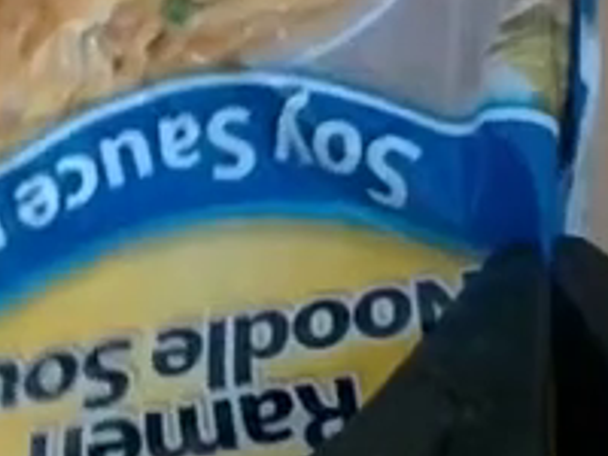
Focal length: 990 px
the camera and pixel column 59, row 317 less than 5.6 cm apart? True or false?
False
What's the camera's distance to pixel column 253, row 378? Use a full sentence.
The distance from the camera to pixel column 253, row 378 is 11.7 cm.
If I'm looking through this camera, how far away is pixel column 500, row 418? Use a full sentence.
The distance from the camera to pixel column 500, row 418 is 6.6 cm.
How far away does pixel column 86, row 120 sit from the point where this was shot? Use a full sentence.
Pixel column 86, row 120 sits 12.9 cm from the camera.
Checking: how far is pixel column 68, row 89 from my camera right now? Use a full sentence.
Measured from the camera, pixel column 68, row 89 is 13.2 cm away.
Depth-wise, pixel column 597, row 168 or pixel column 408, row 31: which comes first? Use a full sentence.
Of pixel column 597, row 168 and pixel column 408, row 31, the lower depth value goes to pixel column 408, row 31.
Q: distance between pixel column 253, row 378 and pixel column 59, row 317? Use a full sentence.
In the real scene, pixel column 253, row 378 and pixel column 59, row 317 are separated by 2.6 cm, point to point.
